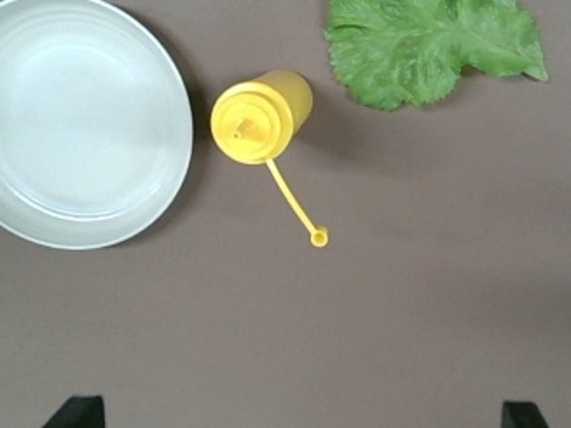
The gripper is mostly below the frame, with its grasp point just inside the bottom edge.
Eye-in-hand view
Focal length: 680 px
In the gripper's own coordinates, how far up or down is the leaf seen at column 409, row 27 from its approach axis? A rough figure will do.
up by 5 in

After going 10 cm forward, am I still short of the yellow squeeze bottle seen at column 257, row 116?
yep

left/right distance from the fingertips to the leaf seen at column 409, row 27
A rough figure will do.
right by 2 in

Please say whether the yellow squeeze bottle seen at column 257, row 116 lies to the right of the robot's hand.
nope

